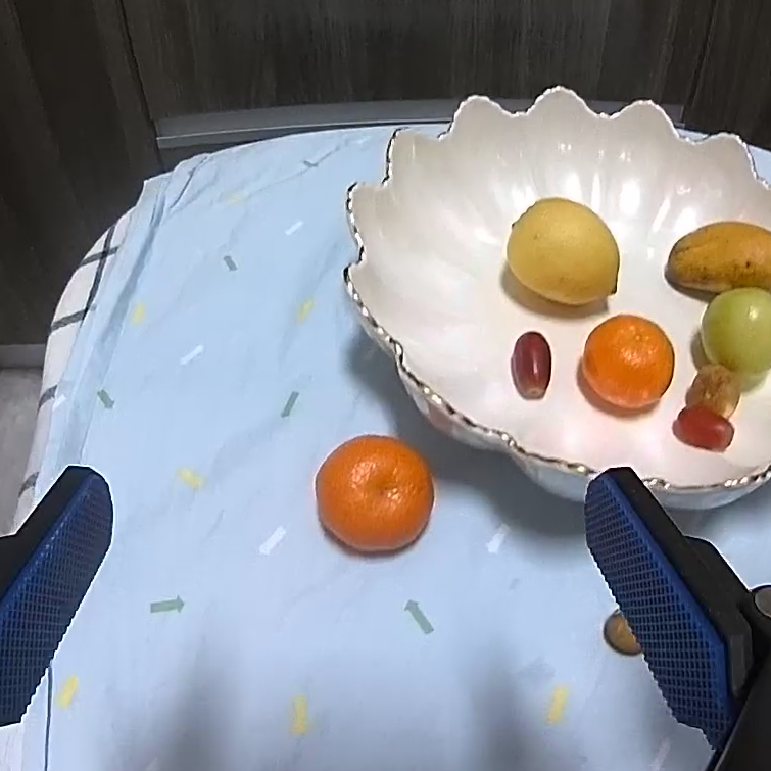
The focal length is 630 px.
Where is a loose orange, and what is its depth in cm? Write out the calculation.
Location: (374, 494)
Edges: (374, 434), (374, 556)
Size in pixels = 556 - 434 = 122 px
Physical size ≈ 4.9 cm
Distance from the camera = focal length * physical size / size in pixels = 630 * 4.9 / 122 = 25.3 cm
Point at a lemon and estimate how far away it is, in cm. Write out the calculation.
Location: (563, 251)
Edges: (562, 197), (562, 305)
Size in pixels = 305 - 197 = 108 px
Physical size ≈ 5.6 cm
Distance from the camera = focal length * physical size / size in pixels = 630 * 5.6 / 108 = 32.7 cm
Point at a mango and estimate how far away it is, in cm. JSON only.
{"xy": [728, 259], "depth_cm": 30.7}
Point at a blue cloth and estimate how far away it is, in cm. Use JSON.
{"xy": [252, 677], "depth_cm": 20.9}
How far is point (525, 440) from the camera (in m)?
0.275
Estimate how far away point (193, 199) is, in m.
0.422
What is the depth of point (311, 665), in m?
0.213
